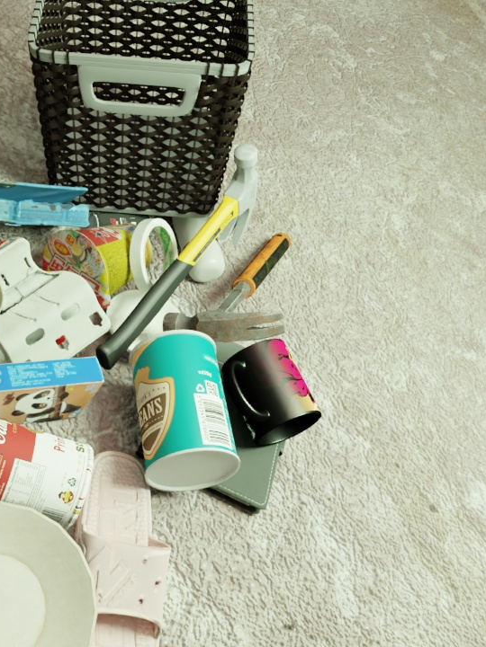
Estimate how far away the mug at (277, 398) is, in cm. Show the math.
Endpoints: (244, 347), (291, 437)
Physical size ≈ 11.5 cm
Size in the image = √((291 − 244)² + (437 − 347)²) = 102 px
Focal length ≈ 830 px
Distance from the camera = focal length × physical size / size in the image = 830 × 11.5 / 102 = 93.6 cm
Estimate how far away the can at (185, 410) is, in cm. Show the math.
Endpoints: (176, 330), (195, 490)
Physical size ≈ 17.4 cm
Size in the image = √((195 − 176)² + (490 − 330)²) = 161 px
Distance from the camera = focal length × physical size / size in the image = 830 × 17.4 / 161 = 89.7 cm
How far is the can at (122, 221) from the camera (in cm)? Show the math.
Endpoints: (89, 214), (147, 218)
Physical size ≈ 7.6 cm
Size in the image = √((147 − 89)² + (218 − 214)²) = 58 px
Distance from the camera = focal length × physical size / size in the image = 830 × 7.6 / 58 = 108.8 cm
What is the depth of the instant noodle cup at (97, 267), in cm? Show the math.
Endpoints: (40, 264), (129, 264)
Physical size ≈ 10.8 cm
Size in the image = 129 − 40 = 89 px
Distance from the camera = focal length × physical size / size in the image = 830 × 10.8 / 89 = 100.7 cm
